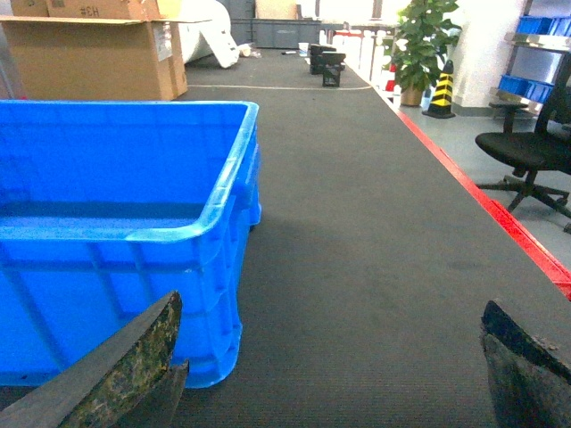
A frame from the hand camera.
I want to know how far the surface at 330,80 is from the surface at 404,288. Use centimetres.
Estimated: 132.1 centimetres.
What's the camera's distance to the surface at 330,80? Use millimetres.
About 1555 millimetres.
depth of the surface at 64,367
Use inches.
11.9 inches from the camera.
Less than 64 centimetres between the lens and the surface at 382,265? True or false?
true
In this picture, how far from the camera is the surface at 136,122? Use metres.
Depth: 0.504 metres.
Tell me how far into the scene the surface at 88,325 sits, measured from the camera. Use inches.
It's 10.8 inches away.
